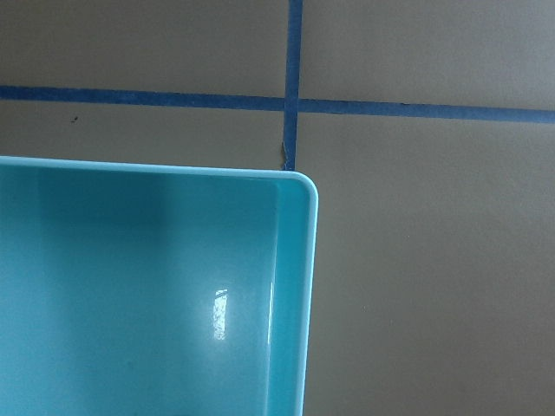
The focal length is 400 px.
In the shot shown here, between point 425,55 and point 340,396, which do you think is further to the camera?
point 340,396

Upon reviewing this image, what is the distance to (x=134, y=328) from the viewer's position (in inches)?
12.52

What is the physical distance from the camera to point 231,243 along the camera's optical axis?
12.48 inches

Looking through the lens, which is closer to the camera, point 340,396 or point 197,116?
point 197,116

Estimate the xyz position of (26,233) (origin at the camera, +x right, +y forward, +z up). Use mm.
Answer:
(-190, 301, -20)

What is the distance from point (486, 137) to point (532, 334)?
0.593ft

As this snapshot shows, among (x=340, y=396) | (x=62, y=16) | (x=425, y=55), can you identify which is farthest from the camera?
(x=340, y=396)

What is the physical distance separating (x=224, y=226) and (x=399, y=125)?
161 millimetres

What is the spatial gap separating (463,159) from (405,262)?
9.6cm

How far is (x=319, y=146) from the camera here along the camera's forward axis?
1.040 feet

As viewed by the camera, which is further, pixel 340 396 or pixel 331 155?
pixel 340 396

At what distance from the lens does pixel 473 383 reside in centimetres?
35.4

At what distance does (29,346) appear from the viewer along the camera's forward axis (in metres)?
0.312

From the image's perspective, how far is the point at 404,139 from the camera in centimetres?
32.2

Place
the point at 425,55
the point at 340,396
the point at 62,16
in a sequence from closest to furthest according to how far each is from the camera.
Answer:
the point at 62,16
the point at 425,55
the point at 340,396

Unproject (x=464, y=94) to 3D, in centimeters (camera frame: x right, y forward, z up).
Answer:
(14.9, 32.2, 9.1)

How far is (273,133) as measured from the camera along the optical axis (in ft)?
1.025

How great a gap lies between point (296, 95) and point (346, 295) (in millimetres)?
167

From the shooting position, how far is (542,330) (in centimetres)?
35.4

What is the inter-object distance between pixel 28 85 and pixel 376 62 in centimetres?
26.2

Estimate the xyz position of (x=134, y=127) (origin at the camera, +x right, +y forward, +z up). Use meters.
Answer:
(-0.108, 0.303, 0.060)

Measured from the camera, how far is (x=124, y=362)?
0.320m

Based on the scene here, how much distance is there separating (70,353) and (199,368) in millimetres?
101
